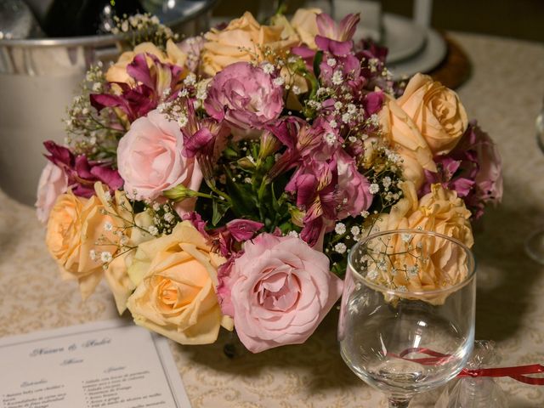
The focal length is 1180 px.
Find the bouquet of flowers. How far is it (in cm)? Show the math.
Position in the image: (251, 172)
Opposite edges: (40, 210), (485, 135)
Size in the image = √((485 - 40)² + (210 - 135)²) = 451 px
Actual size ≈ 32.0 cm
Distance = focal length × actual size / size in the image = 1180 × 32.0 / 451 = 83.7 cm
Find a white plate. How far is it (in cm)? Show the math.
Position in the image: (421, 58)
Opposite edges: (393, 77), (444, 41)
Size in the image = √((444 - 393)² + (77 - 41)²) = 62 px
Actual size ≈ 7.2 cm
Distance = focal length × actual size / size in the image = 1180 × 7.2 / 62 = 137.0 cm
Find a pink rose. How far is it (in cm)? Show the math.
Position in the image: (280, 291)
Opposite edges: (246, 346), (308, 246)
Size in the image = √((308 - 246)² + (346 - 246)²) = 118 px
Actual size ≈ 7.8 cm
Distance = focal length × actual size / size in the image = 1180 × 7.8 / 118 = 78.0 cm
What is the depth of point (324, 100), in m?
0.856
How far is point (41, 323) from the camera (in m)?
0.956
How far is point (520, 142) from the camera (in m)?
1.227
